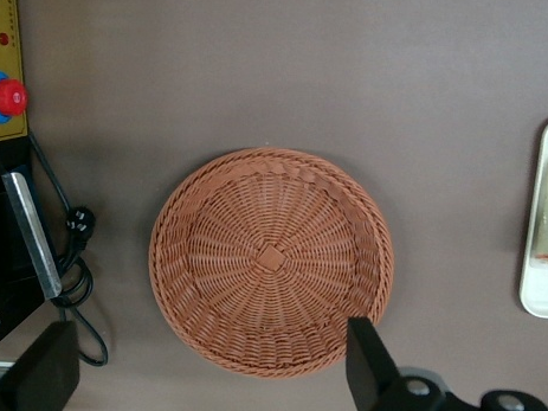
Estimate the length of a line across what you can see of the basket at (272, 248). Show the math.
Actual size ≈ 29.2 cm
Edge pixels: (188, 344), (352, 179)
Apparent size = sqrt((352 - 188)^2 + (344 - 179)^2) = 233 px
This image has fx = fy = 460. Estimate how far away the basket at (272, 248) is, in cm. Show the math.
Depth = focal length * actual size / apparent size = 460 * 29.2 / 233 = 57.6 cm
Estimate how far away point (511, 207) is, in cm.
57.8
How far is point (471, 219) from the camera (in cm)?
58.3
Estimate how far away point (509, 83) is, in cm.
54.8
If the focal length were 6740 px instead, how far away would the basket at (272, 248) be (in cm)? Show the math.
Depth = focal length * actual size / apparent size = 6740 * 29.2 / 233 = 844.7 cm
